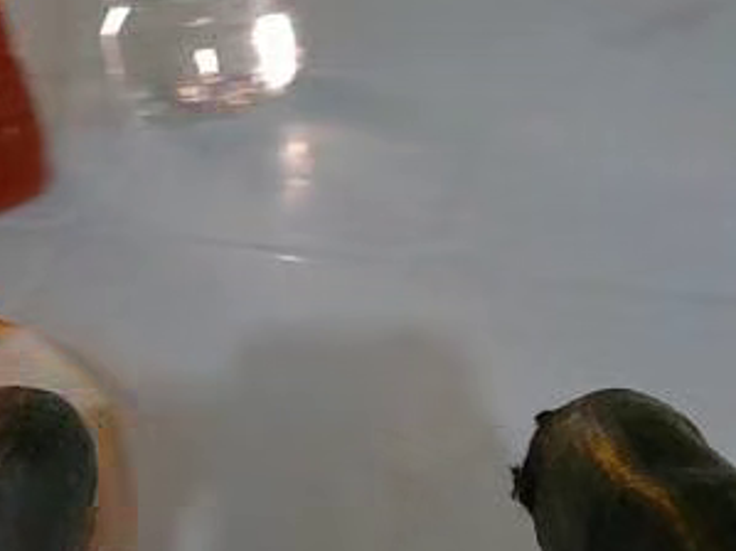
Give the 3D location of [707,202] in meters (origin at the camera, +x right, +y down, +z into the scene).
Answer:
(0.076, -0.016, 0.244)

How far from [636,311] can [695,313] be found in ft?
0.036

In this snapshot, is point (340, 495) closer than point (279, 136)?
Yes

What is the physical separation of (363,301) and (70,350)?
0.069 m

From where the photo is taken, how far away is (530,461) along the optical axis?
4.16 inches

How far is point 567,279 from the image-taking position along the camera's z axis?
22.5cm

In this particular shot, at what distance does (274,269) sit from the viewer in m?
0.246

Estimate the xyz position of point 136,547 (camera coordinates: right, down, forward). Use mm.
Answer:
(-41, 48, 171)

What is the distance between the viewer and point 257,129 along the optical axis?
12.61 inches

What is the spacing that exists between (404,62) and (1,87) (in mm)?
134

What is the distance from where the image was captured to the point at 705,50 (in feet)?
1.033

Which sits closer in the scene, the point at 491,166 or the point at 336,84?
the point at 491,166

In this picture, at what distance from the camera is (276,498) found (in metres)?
0.178

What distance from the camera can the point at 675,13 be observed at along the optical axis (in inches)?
13.44

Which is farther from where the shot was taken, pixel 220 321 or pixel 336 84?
pixel 336 84

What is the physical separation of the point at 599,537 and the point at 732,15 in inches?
11.01

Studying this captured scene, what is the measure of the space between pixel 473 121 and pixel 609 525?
225 mm

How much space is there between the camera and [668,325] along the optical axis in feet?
0.680

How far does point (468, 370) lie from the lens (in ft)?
0.667

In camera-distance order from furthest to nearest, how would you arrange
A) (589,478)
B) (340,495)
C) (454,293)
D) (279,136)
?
(279,136) > (454,293) > (340,495) > (589,478)

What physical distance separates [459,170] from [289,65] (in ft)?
0.301

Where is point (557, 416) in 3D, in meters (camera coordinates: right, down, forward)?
(0.019, 0.014, 0.102)

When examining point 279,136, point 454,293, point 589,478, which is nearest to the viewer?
point 589,478
